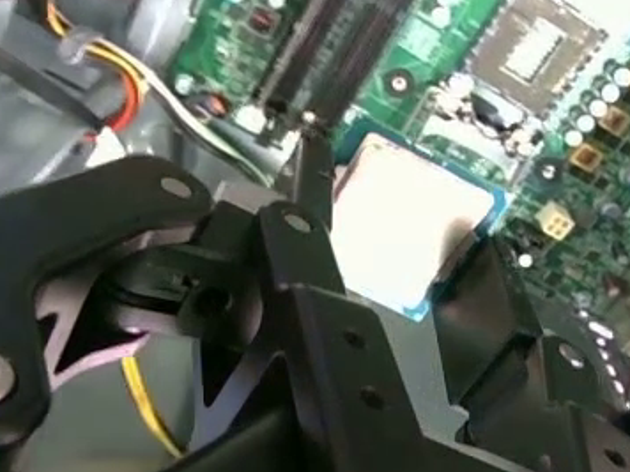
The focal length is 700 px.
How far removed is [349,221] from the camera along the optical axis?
5.84 inches

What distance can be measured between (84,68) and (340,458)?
0.237 metres

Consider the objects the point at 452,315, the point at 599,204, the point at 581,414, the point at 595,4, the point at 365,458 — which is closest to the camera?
the point at 365,458

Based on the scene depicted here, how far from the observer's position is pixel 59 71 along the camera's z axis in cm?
25.3

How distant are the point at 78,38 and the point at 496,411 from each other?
20.2 cm

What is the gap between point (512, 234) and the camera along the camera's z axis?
310mm

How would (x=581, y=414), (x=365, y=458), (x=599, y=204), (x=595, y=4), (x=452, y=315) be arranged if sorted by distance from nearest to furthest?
(x=365, y=458) < (x=581, y=414) < (x=452, y=315) < (x=595, y=4) < (x=599, y=204)

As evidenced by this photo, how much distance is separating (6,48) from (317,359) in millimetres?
204

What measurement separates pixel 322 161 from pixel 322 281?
0.149 ft

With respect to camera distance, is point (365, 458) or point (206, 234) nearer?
point (365, 458)

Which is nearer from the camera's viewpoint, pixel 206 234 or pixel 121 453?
pixel 206 234

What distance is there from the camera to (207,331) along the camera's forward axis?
0.365ft

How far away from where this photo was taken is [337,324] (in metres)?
0.087

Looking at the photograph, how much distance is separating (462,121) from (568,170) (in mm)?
53

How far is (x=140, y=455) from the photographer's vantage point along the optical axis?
10.89 inches

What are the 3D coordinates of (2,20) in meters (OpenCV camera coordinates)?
(-0.100, -0.069, 0.232)

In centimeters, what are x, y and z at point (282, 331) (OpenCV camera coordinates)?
(-0.4, 1.2, 8.9)

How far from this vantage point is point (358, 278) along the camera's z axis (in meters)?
0.154

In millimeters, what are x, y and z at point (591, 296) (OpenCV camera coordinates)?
(131, 29, 326)

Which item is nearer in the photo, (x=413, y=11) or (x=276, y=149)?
(x=413, y=11)

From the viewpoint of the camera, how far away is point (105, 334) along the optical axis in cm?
10.4

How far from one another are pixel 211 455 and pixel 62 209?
40 mm

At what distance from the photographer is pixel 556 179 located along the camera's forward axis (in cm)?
29.7
